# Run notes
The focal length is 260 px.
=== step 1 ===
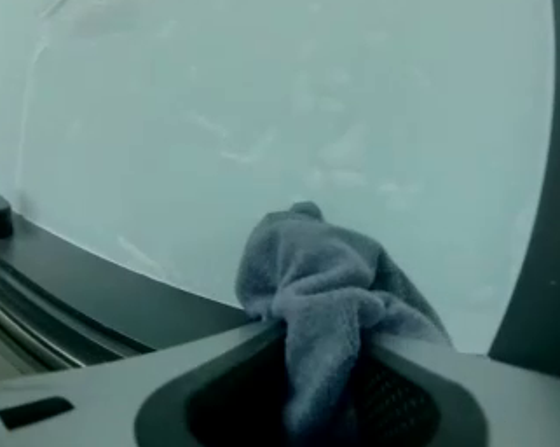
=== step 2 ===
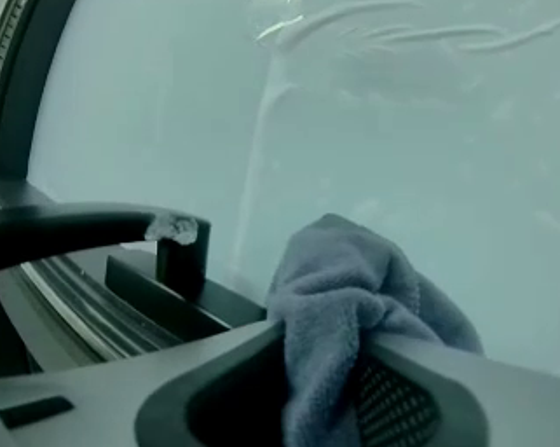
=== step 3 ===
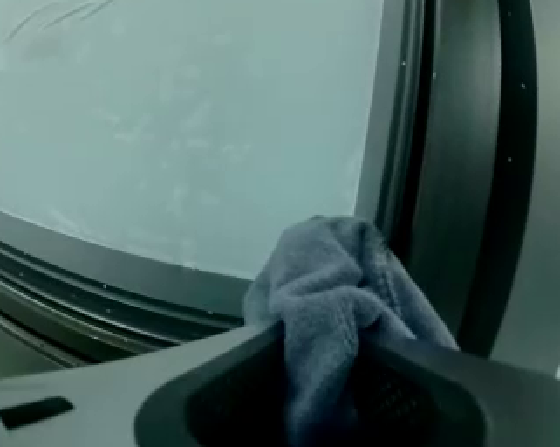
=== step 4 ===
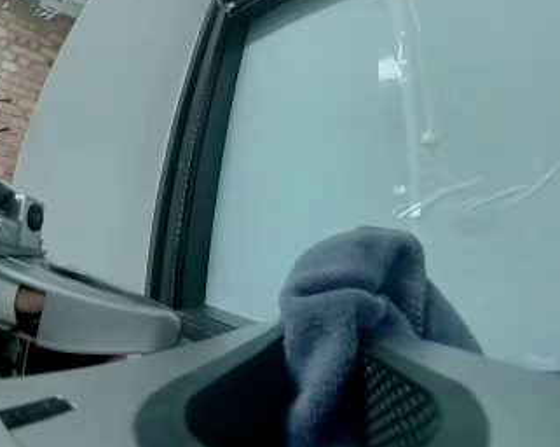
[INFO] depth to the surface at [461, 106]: 0.272 m.
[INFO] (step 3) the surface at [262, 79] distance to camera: 0.164 m.
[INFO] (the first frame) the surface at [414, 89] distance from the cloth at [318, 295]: 0.113 m.
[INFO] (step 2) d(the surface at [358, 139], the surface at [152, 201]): 0.162 m.
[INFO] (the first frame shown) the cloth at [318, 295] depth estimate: 0.098 m.
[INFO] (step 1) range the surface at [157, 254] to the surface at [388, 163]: 0.147 m.
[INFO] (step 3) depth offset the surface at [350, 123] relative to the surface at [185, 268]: -0.026 m.
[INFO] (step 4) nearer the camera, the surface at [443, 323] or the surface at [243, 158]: The surface at [443, 323].
